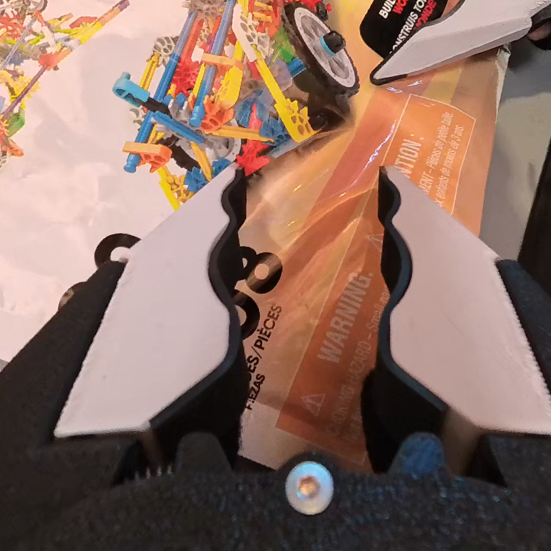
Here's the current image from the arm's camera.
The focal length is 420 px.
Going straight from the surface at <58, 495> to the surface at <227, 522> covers 2.3 cm.
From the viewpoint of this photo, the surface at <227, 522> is 5.4 cm away.
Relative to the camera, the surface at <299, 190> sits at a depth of 16.1 cm.
